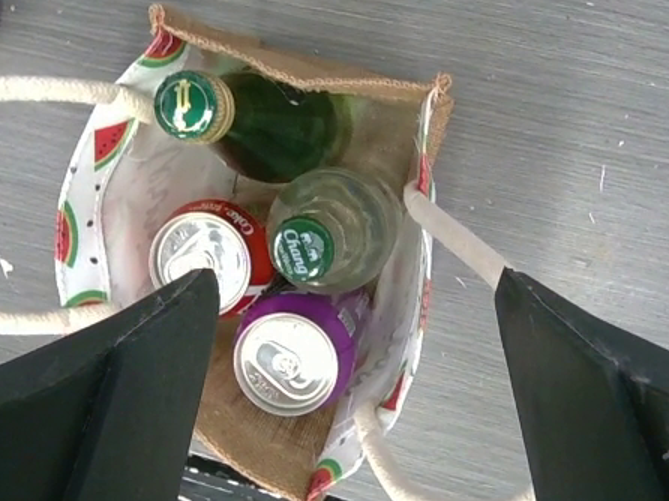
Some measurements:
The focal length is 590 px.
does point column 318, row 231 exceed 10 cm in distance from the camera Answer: yes
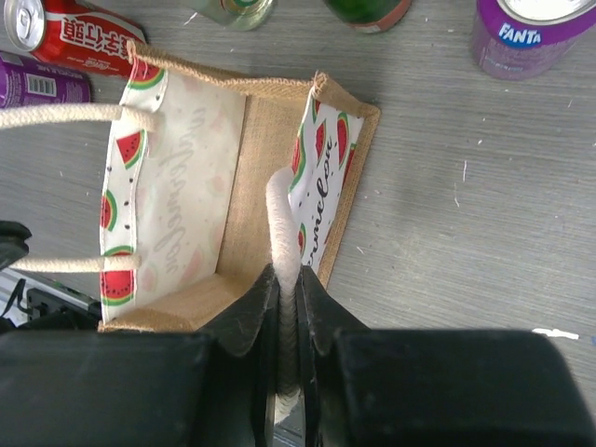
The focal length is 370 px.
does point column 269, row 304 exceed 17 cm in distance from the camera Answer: no
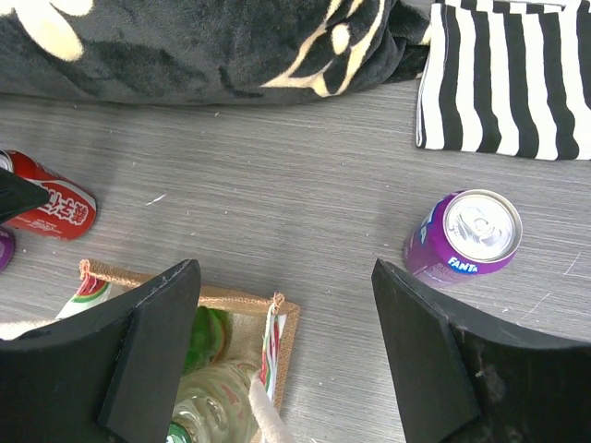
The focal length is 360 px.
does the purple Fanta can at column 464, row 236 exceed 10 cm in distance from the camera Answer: yes
